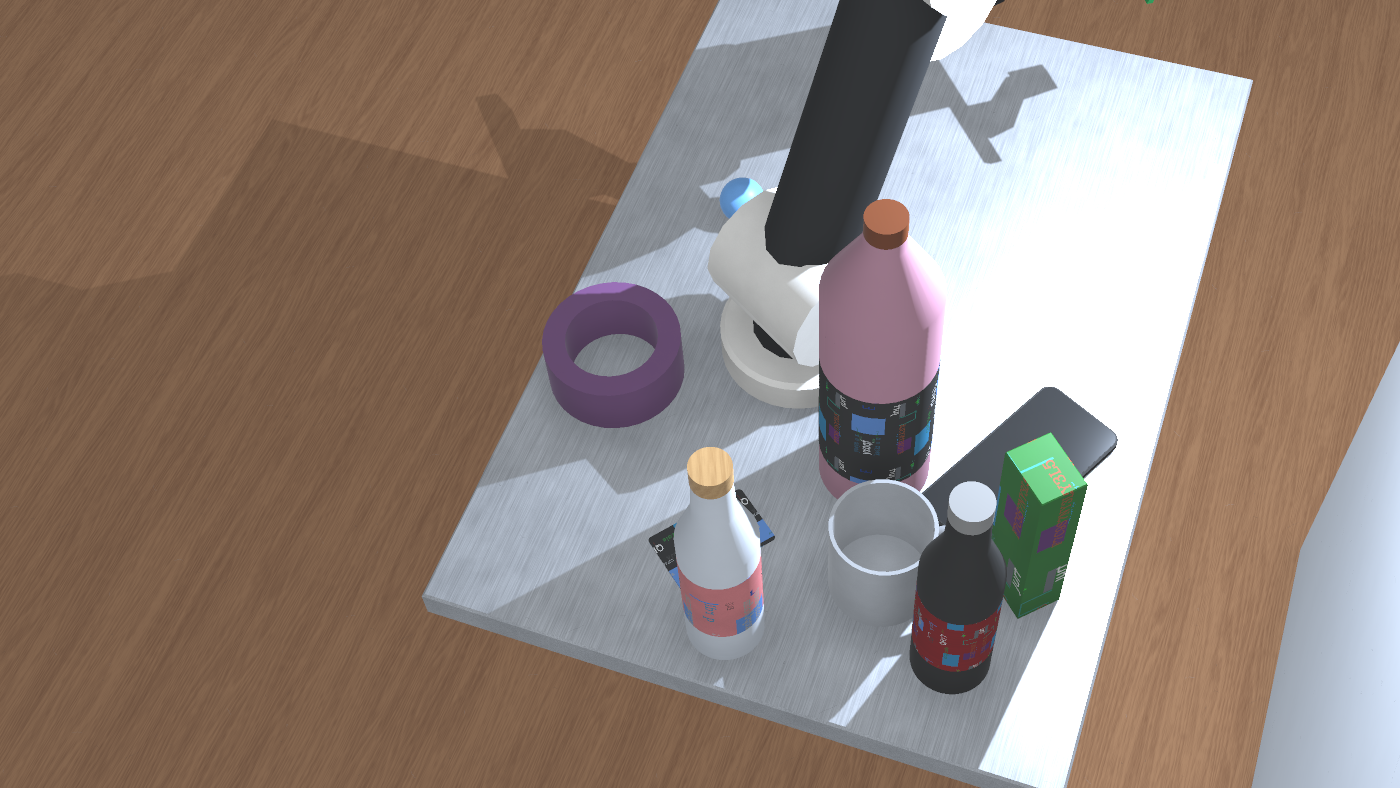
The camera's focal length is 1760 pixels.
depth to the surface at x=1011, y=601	1.32 m
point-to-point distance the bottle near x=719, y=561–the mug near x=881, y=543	0.21 m
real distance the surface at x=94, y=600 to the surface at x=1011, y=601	1.40 m
